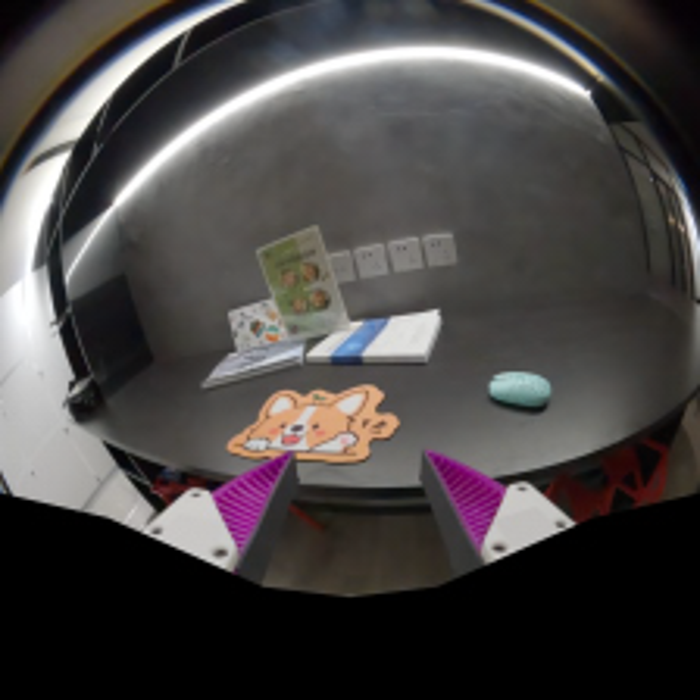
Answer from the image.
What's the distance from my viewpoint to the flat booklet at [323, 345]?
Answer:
71 cm.
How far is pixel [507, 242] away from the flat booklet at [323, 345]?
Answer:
61 cm.
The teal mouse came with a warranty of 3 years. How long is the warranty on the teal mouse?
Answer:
3 years.
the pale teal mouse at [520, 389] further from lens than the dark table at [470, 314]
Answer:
No.
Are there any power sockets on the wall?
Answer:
Yes, there is a row of sockets on the wall.
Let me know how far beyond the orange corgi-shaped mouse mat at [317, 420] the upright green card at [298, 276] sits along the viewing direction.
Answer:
32 cm.
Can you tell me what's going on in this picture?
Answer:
A gripper with purple-lined jaws faces a dark table against a grey wall, with a cartoon dog mat, some printed items and a teal computer mouse on it.
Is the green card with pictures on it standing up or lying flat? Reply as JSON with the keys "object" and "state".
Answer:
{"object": "green card", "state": "standing up"}
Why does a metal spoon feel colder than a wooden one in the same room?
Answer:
Metal conducts heat away from your hand faster than wood does, so it feels colder even at the same temperature.
